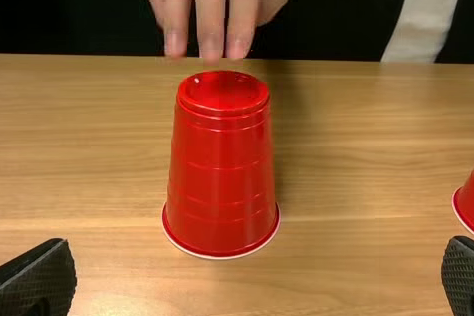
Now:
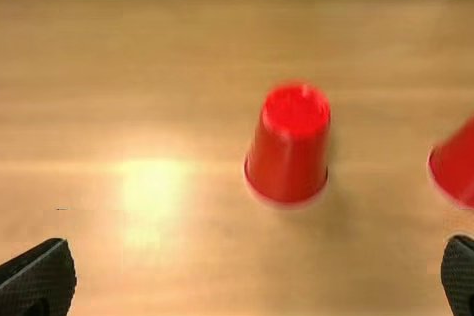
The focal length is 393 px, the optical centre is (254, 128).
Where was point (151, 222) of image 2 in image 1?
hidden
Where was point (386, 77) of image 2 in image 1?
[377, 131]
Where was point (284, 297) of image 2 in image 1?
out of view
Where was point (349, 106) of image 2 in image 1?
[340, 156]
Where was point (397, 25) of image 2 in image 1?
[377, 90]
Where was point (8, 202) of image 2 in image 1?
out of view
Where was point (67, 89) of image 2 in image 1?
out of view
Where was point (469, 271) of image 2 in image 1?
on the gripper
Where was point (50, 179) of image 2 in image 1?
out of view
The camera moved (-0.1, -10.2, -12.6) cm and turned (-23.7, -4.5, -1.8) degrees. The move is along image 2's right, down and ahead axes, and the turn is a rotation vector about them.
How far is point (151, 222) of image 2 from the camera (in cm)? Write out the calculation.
Same point in image 1: hidden, so can't triangulate
Depth by eye ≈ 40.2 cm
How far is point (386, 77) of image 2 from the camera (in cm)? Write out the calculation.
Same point in image 1: (377, 131)
Lens distortion: small
With the camera's turn undone = (377, 131) rotated by (23.7, 4.5, 1.8) degrees = (427, -38)
Parallax in y = -38 - 77 = -115 px
Pixels from centre = -38 - 128 = -166 px
Depth = (focal length × move down - pixels from centre × move ahead) / parallax = (393 × (-10.2) - (-166) × (-12.6)) / (-115) = (-4008.6 - 2091.6) / (-115) = -6100.2 / (-115) = 53.0 cm
